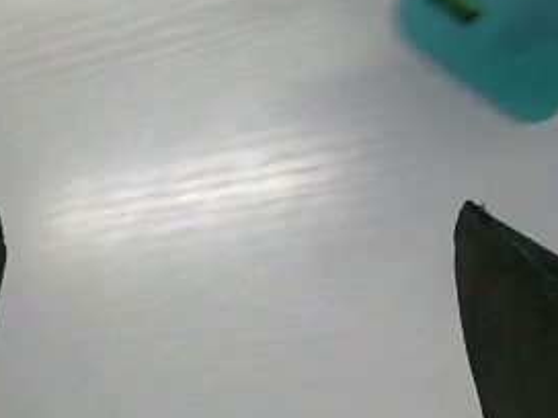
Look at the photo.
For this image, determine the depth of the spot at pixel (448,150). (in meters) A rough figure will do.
0.24 m
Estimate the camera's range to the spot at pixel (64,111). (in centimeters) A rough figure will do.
26 cm
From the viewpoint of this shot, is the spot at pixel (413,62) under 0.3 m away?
yes
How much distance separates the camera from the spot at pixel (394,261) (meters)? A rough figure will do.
0.25 m
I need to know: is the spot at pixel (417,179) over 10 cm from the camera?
yes
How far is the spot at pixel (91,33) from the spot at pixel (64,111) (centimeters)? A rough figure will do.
3 cm
